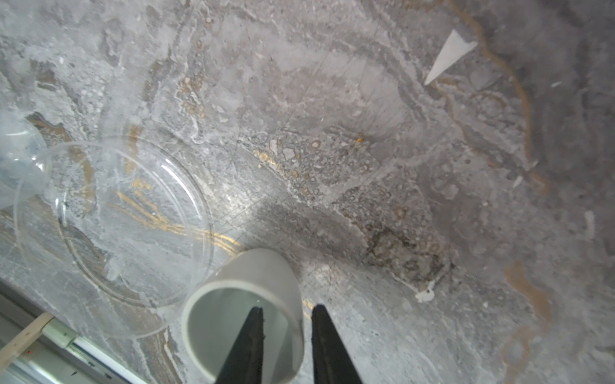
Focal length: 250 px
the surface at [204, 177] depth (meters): 0.114
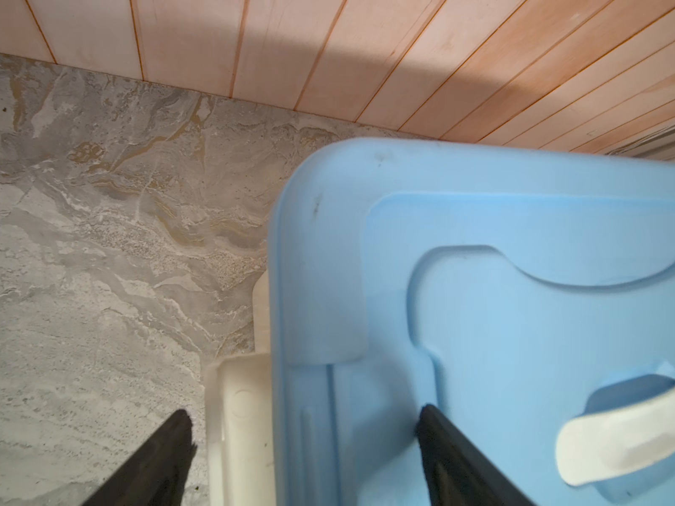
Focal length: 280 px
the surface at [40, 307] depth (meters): 0.182
